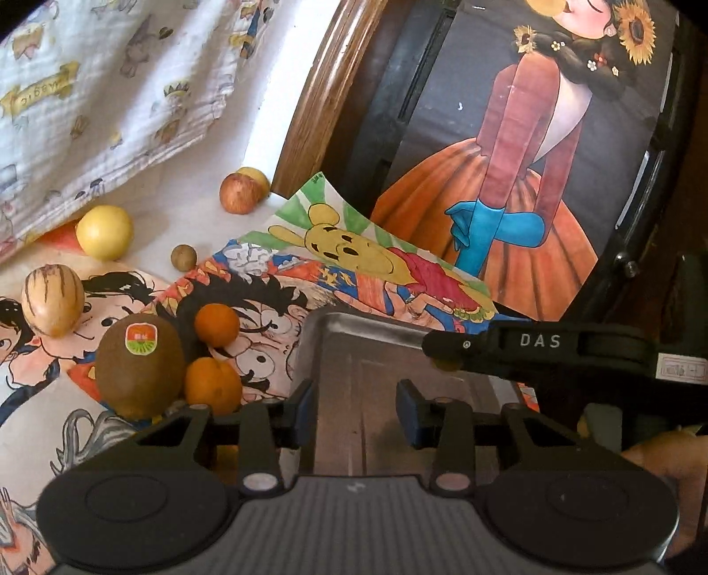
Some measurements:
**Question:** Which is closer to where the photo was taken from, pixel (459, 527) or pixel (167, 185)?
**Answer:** Pixel (459, 527) is closer to the camera.

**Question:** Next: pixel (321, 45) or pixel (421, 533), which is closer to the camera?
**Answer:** It's pixel (421, 533).

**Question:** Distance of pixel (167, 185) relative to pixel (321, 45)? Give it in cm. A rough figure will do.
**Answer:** About 34 centimetres, straight-line.

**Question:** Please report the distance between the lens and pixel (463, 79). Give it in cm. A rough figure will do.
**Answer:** Estimated at 57 centimetres.

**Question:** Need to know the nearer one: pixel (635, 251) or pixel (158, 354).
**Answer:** Pixel (158, 354).

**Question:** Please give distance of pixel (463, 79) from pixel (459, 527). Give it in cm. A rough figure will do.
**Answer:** That's roughly 79 centimetres.

